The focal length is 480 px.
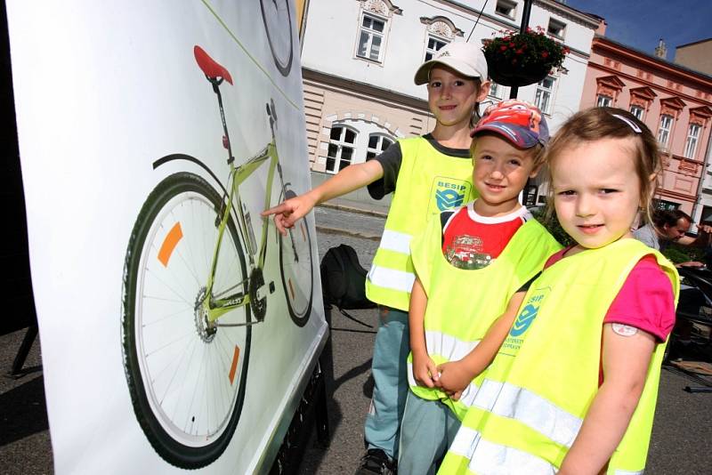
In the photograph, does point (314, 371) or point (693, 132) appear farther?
point (693, 132)

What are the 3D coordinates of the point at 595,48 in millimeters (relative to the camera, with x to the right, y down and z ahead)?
(9501, -7492, 18969)

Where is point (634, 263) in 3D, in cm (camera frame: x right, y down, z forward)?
(52, 5, 90)

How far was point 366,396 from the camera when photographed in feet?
8.83

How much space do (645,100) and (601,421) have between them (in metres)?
23.6

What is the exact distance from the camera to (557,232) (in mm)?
4680

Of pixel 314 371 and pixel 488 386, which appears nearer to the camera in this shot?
pixel 488 386

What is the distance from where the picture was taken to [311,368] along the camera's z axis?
154 cm

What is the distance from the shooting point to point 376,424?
5.60 ft

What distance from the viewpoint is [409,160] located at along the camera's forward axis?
5.59ft

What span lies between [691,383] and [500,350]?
392cm

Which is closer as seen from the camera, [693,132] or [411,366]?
[411,366]

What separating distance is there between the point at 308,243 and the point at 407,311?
1.55 feet

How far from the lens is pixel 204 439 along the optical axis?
0.76 metres

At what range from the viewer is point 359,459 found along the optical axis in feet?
6.67

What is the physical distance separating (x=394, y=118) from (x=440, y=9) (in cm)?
397

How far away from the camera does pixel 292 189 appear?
5.12 ft

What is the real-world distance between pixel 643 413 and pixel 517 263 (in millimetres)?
472

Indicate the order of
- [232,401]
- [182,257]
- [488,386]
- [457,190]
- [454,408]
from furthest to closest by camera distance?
[457,190] > [454,408] > [488,386] > [232,401] > [182,257]

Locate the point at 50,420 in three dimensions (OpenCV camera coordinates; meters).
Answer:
(-0.29, 0.17, 0.45)

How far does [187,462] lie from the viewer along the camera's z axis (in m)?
0.70

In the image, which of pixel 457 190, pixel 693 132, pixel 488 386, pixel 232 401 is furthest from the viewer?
pixel 693 132

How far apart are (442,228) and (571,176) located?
0.52 m
